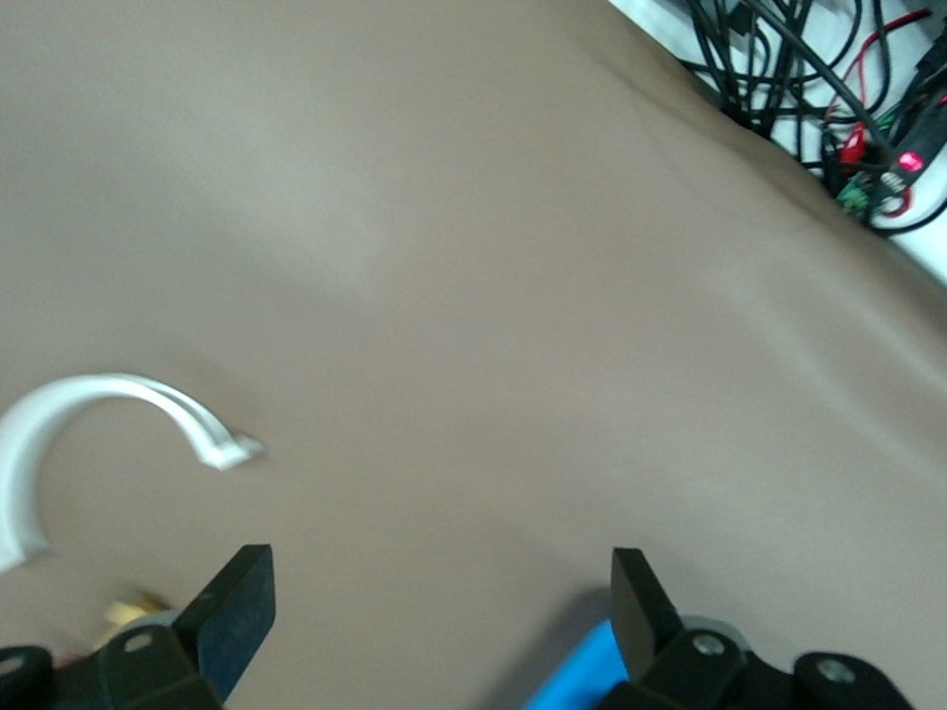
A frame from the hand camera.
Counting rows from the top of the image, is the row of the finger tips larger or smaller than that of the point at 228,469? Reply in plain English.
The row number is larger for the finger tips.

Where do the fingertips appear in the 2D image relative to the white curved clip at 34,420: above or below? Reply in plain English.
In the 2D image, the fingertips are below the white curved clip at 34,420.

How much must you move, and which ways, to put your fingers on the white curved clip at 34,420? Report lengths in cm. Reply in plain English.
Estimate: 29.9 centimetres to the left, 0.0 centimetres up and 23.2 centimetres forward.

